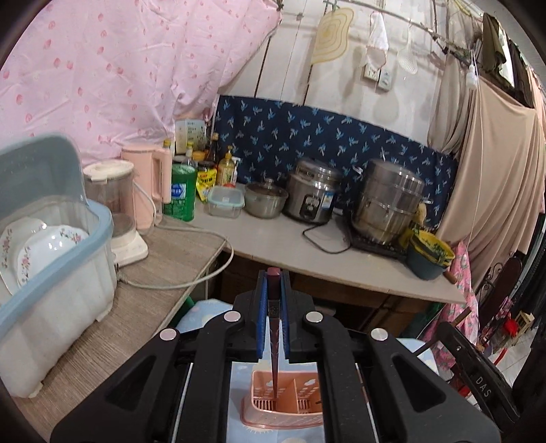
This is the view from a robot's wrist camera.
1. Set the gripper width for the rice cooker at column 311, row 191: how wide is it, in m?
0.229 m.
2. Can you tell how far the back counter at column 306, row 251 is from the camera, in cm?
72.3 cm.
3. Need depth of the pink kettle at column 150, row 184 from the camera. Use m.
0.512 m.
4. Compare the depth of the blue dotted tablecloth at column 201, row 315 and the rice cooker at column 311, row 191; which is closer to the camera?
The blue dotted tablecloth.
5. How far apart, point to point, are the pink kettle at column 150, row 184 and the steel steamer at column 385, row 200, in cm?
80.8 cm.
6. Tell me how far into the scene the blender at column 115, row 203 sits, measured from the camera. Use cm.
39.0 cm.
